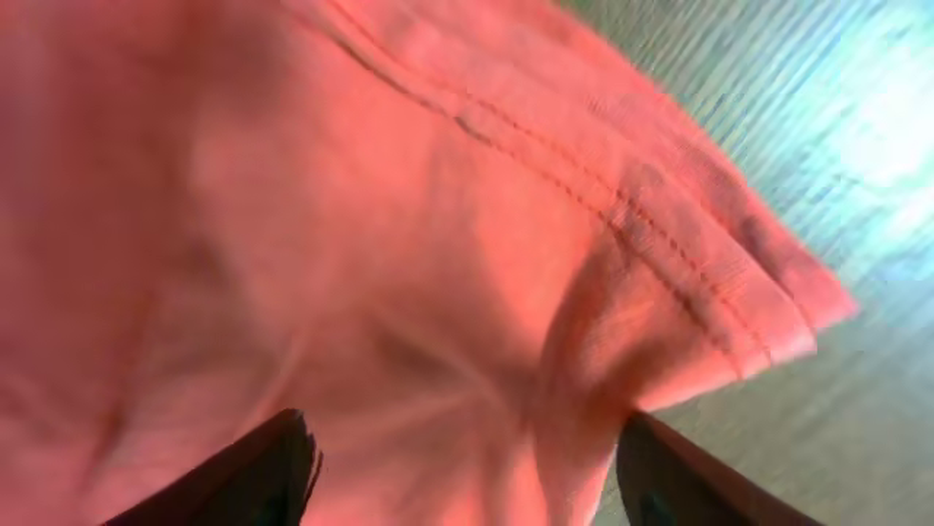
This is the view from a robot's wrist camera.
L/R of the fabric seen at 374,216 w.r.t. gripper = left
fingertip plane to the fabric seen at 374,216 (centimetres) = 3.6
